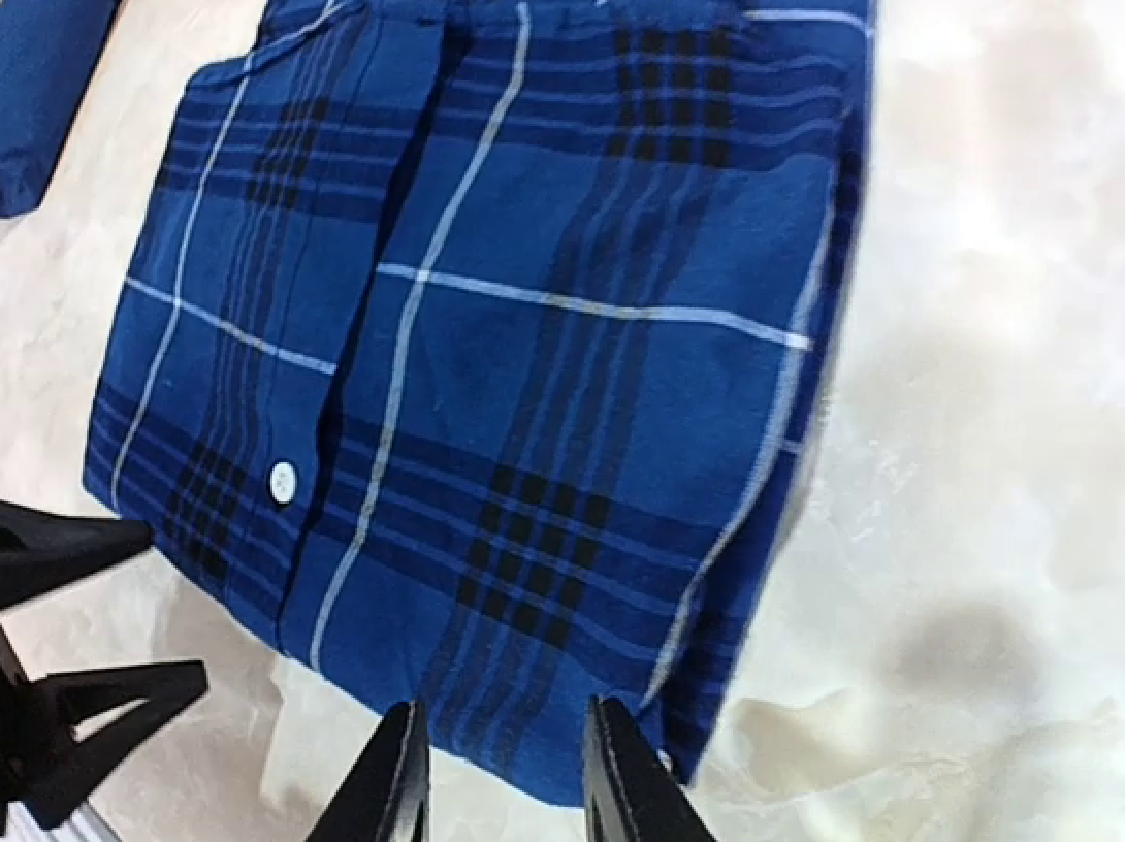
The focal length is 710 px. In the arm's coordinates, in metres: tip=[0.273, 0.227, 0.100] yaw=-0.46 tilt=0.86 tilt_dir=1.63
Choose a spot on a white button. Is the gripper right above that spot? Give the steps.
White button: at (283, 475)
Spot straight below the gripper: (646, 670)
Error right in the image ≈ -0.110 m
Error up in the image ≈ 0.054 m
Image right, in the arm's axes = (cos(yaw), sin(yaw)) = (cos(-0.46), sin(-0.46)) = (0.896, -0.444)
Image up, in the arm's axes = (-sin(yaw), cos(yaw)) = (0.444, 0.896)
Move = error right · image right + error up · image up = -0.110 · (0.896, -0.444) + 0.054 · (0.444, 0.896) = (-0.075, 0.097) m
Goal = tip + move = (0.273, 0.227) + (-0.075, 0.097) = (0.198, 0.324) m
Length of the move = √((-0.075)² + 0.097²) = 0.123 m
Lined up (within 0.02 m)? 0.123 ≥ 0.02, so no
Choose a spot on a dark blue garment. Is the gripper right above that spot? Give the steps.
Dark blue garment: at (477, 310)
Spot straight below the gripper: (646, 670)
Error right in the image ≈ -0.039 m
Error up in the image ≈ 0.092 m
Image right, in the arm's axes = (cos(yaw), sin(yaw)) = (cos(-0.46), sin(-0.46)) = (0.896, -0.444)
Image up, in the arm's axes = (-sin(yaw), cos(yaw)) = (0.444, 0.896)
Move = error right · image right + error up · image up = -0.039 · (0.896, -0.444) + 0.092 · (0.444, 0.896) = (0.006, 0.100) m
Goal = tip + move = (0.273, 0.227) + (0.006, 0.100) = (0.279, 0.327) m
Length of the move = √(0.006² + 0.100²) = 0.100 m
Lined up (within 0.02 m)? 0.100 ≥ 0.02, so no
